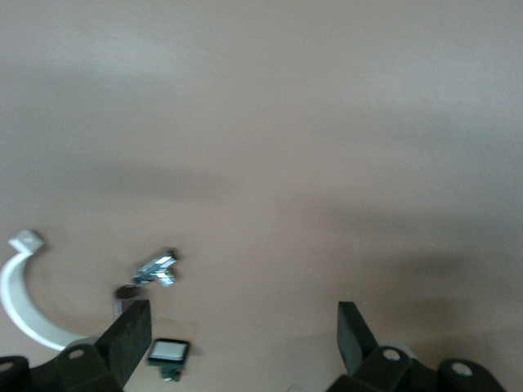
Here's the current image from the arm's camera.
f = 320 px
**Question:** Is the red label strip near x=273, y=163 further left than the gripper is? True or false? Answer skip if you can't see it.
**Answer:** skip

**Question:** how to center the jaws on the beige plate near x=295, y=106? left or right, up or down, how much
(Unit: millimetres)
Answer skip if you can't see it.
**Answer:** skip

